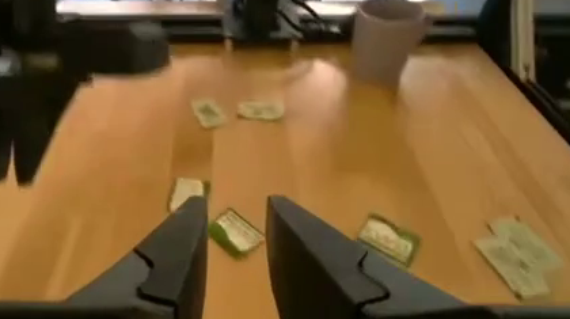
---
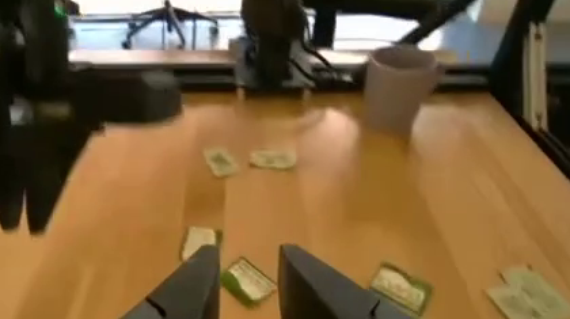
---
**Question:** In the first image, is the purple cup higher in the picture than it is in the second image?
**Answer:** yes

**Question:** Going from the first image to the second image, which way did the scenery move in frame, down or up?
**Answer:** down

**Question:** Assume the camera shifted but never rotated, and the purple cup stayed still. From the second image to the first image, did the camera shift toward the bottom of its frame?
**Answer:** yes

